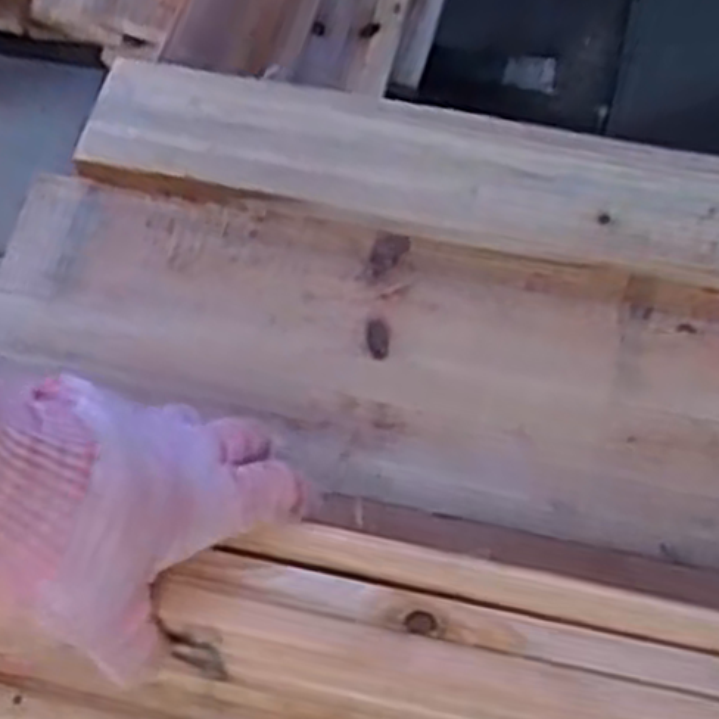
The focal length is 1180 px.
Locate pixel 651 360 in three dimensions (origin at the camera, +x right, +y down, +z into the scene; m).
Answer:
(0.140, 0.001, 0.564)

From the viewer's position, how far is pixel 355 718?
49.3cm

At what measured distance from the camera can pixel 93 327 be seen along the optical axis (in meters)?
0.58

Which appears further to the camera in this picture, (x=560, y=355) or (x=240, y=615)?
(x=560, y=355)

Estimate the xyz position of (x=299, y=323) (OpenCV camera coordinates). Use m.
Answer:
(-0.030, -0.018, 0.585)

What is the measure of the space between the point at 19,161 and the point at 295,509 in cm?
83.6

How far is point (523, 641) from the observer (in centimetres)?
43.8

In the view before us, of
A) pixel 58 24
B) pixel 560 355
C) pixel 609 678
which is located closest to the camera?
pixel 609 678

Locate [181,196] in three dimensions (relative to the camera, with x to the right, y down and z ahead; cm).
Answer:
(-9.2, -8.4, 61.1)

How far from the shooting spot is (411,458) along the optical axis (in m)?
0.55

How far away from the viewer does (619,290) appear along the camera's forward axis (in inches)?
22.85

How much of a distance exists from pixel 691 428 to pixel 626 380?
0.122 ft

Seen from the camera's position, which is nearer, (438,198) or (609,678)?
(609,678)

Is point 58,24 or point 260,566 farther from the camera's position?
point 58,24

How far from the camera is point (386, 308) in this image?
0.58 meters

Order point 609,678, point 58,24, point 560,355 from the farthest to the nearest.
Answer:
point 58,24
point 560,355
point 609,678

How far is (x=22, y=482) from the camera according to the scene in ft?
1.31

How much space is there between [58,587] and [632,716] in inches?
8.41

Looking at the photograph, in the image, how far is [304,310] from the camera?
1.928 feet

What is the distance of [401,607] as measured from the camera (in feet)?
1.47

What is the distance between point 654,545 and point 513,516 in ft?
0.21

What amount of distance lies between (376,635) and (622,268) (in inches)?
9.38
